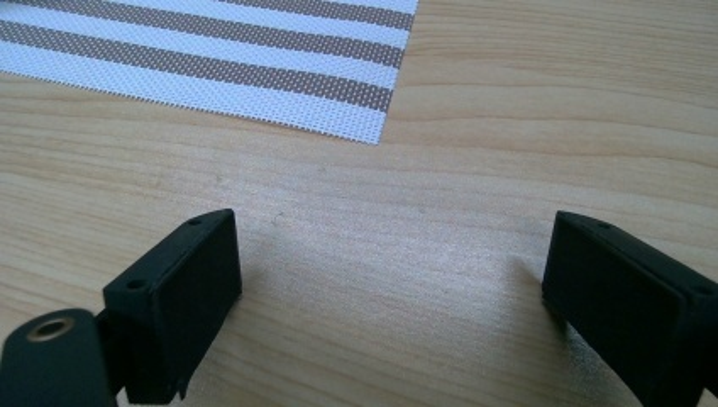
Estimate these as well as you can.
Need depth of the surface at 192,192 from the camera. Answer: About 0.12 metres.
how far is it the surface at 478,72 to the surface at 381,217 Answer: About 0.07 metres.
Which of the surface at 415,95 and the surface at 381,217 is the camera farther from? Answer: The surface at 415,95.
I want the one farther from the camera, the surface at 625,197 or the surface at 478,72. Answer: The surface at 478,72.
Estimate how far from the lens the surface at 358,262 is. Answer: About 0.11 metres.
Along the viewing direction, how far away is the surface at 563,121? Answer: About 0.13 metres.
